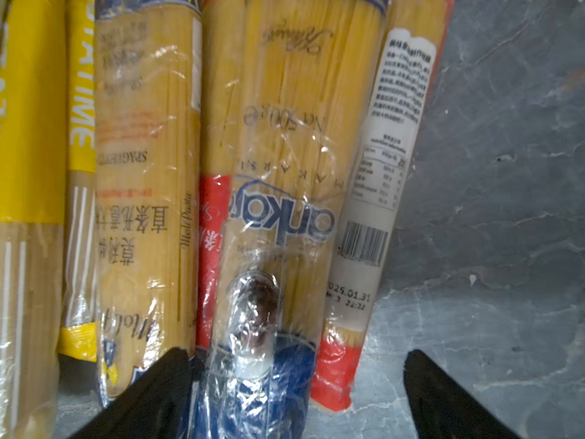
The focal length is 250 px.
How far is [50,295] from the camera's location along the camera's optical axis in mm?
154

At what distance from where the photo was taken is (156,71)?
0.142m

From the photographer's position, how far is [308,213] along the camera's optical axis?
4.99 inches

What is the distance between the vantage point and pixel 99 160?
0.505 ft

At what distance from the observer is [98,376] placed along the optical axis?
152mm

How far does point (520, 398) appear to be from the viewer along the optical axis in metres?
0.159

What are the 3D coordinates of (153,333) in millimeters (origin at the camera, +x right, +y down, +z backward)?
(-78, 60, -139)

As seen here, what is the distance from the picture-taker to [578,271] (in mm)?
156

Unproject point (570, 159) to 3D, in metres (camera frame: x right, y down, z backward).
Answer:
(0.182, -0.037, -0.157)

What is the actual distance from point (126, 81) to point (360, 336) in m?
0.199

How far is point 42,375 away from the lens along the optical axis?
0.493ft

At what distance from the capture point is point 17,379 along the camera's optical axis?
141mm

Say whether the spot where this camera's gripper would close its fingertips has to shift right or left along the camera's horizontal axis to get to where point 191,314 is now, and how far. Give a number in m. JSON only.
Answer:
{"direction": "left", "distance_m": 0.061}

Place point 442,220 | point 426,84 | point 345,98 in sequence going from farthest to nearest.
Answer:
1. point 442,220
2. point 426,84
3. point 345,98

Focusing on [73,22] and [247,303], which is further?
[73,22]

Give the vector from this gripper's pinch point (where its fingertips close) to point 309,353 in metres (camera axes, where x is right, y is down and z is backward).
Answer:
(0.009, 0.019, -0.042)

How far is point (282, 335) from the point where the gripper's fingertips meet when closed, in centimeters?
3.9

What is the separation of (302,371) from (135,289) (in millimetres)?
103

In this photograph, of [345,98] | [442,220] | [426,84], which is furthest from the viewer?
[442,220]

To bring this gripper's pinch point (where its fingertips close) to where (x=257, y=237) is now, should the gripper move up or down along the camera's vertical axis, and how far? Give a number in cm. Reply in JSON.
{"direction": "up", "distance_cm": 4.2}

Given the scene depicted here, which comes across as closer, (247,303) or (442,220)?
(247,303)

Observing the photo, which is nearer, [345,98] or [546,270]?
[345,98]

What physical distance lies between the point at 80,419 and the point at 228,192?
0.212m

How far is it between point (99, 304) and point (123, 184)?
7.1 cm

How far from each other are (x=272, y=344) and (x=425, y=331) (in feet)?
0.357

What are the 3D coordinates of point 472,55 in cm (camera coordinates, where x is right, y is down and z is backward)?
(12.3, -10.5, -16.5)

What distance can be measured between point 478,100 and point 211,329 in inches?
8.75
